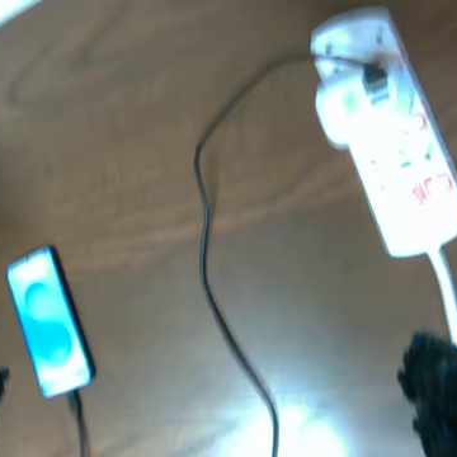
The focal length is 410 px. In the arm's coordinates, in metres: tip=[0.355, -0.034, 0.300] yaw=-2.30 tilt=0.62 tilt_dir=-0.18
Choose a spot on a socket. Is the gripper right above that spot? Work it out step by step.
Socket: pixel (399, 151)
Going straight down, the gripper lands at: (299, 292)
Error right in the picture ≈ 0.084 m
Error up in the picture ≈ 0.119 m
Picture right, in the arm's axes = (cos(yaw), sin(yaw)) = (cos(-2.30), sin(-2.30)) = (-0.666, -0.746)
Picture up, in the arm's axes = (-sin(yaw), cos(yaw)) = (0.746, -0.666)
Move = error right × picture right + error up × picture up = 0.084 × (-0.666, -0.746) + 0.119 × (0.746, -0.666) = (0.033, -0.142) m
Target = tip + move = (0.355, -0.034) + (0.033, -0.142) = (0.388, -0.176) m
Distance to move = √(0.033² + (-0.142)²) = 0.146 m
Lined up (within 0.02 m)? 0.146 ≥ 0.02, so no
